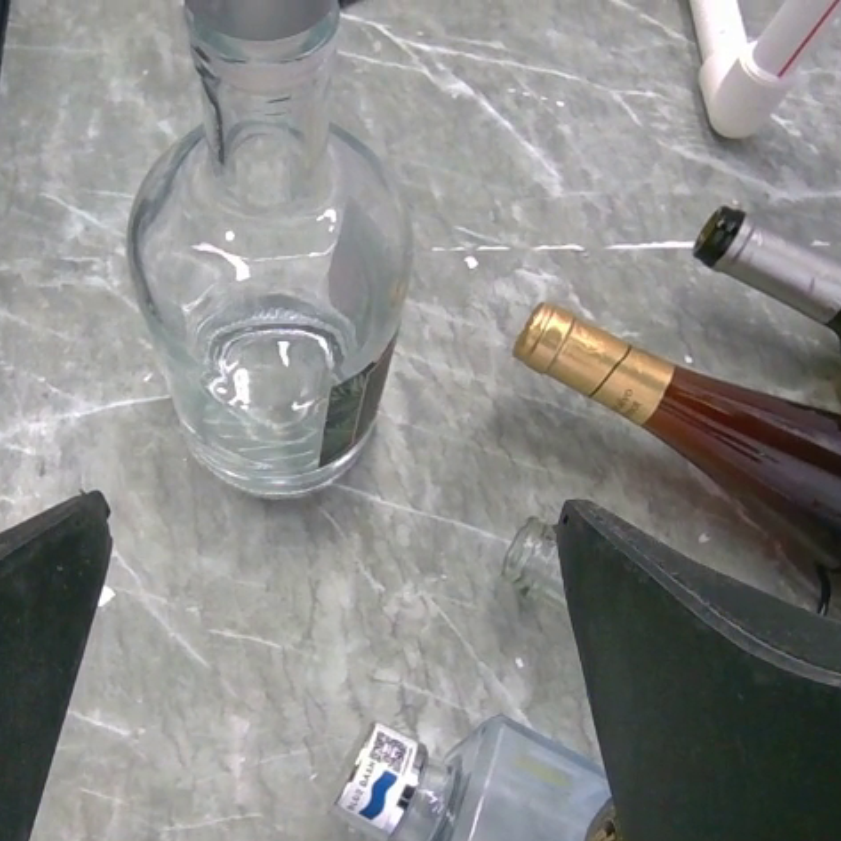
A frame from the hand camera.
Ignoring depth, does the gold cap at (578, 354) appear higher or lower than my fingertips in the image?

Higher

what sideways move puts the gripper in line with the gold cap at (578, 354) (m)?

0.097 right

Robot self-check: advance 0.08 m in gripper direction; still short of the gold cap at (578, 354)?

Yep

